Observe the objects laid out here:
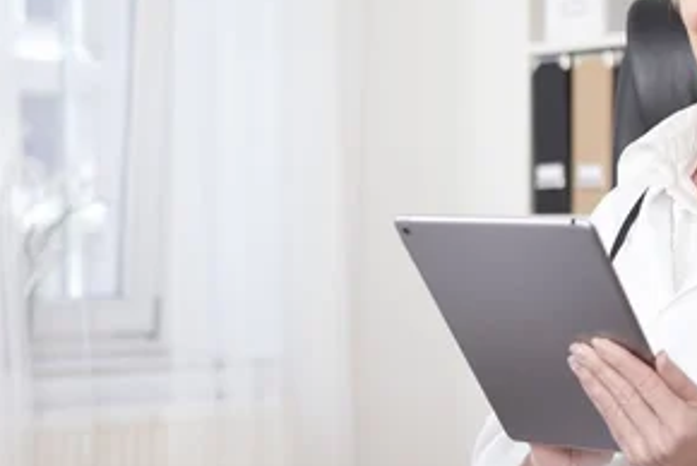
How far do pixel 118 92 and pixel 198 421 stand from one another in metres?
0.64

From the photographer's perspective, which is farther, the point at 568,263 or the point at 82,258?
the point at 82,258

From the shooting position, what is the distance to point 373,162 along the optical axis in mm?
3591

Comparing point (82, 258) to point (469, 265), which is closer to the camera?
point (469, 265)

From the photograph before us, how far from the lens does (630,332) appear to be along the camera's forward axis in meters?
1.31

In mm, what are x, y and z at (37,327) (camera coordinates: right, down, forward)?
(-558, 170, 2944)

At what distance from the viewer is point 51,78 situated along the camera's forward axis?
9.74 feet

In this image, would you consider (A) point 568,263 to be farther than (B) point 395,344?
No

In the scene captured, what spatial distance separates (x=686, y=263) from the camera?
1717 millimetres

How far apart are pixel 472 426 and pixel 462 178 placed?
56 centimetres

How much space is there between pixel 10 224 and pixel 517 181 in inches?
47.3

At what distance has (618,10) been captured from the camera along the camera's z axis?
3.36m

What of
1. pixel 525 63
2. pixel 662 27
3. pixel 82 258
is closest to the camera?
pixel 662 27

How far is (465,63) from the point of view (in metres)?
3.74

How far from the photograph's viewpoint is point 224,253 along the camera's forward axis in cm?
321

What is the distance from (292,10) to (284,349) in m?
0.69

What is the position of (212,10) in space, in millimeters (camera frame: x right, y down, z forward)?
(-264, -433, 3188)

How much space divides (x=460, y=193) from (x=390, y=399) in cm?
51

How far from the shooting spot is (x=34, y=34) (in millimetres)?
2961

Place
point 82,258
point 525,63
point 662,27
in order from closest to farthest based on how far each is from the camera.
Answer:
point 662,27 → point 82,258 → point 525,63

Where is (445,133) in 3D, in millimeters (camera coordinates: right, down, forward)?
(222, -228, 3724)

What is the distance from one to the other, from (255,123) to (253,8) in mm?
230

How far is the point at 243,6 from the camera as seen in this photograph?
10.7 feet
